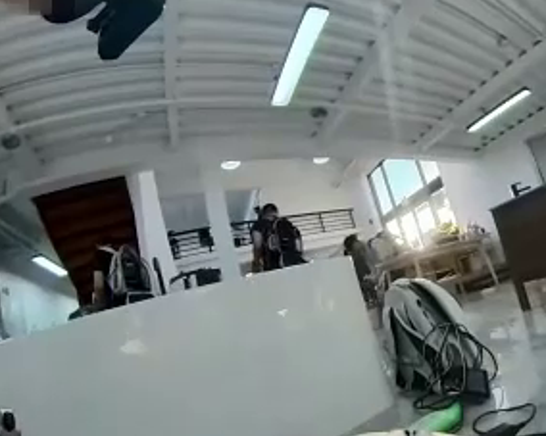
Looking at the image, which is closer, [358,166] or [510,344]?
[510,344]

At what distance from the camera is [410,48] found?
2930 mm

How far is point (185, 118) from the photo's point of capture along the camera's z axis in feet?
11.937

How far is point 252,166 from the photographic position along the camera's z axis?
14.840 feet

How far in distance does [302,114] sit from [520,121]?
3.700m

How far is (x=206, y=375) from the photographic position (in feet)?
2.518

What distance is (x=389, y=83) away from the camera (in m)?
3.470

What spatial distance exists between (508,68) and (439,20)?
145.8 cm

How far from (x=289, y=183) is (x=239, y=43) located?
209.6 cm

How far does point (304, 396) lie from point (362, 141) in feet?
14.203

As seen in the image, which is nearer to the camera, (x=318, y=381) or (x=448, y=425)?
(x=448, y=425)

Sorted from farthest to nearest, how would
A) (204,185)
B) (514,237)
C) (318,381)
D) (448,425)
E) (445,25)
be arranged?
(204,185) > (445,25) > (514,237) > (318,381) > (448,425)

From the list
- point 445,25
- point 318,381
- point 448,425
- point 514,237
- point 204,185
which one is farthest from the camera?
point 204,185

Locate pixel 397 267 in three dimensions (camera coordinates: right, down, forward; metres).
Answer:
(1.353, 0.539, 3.032)

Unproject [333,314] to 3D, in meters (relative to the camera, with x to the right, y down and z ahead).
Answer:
(0.183, 0.311, 0.911)

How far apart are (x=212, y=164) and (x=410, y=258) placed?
8.630 feet

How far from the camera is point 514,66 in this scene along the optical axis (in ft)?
9.450

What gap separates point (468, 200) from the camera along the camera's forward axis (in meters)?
4.036

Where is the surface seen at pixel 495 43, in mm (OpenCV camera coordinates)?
(2342, -2322, 2681)

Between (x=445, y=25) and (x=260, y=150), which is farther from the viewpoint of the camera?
(x=260, y=150)

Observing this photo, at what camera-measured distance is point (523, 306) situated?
1303 millimetres

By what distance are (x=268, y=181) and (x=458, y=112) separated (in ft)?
10.109

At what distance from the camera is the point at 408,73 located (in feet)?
10.867
